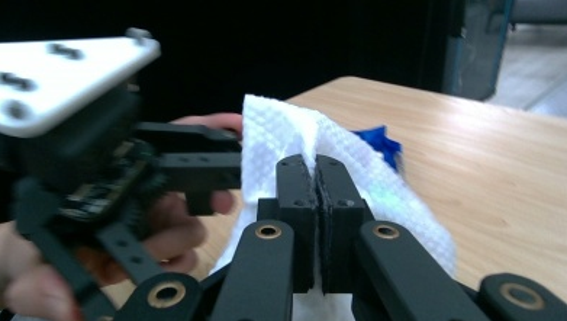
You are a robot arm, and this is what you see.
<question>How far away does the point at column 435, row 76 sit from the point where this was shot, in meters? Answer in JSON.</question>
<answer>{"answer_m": 1.384}</answer>
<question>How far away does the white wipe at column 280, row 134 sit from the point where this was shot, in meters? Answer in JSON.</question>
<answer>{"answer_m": 0.120}</answer>
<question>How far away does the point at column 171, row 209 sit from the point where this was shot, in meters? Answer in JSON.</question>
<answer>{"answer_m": 0.190}</answer>
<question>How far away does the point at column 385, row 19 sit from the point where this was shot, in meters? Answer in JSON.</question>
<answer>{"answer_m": 1.342}</answer>
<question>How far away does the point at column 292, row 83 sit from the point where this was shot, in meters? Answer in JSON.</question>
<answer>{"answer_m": 1.414}</answer>
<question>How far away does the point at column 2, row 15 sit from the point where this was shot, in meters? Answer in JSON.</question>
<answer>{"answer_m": 0.725}</answer>
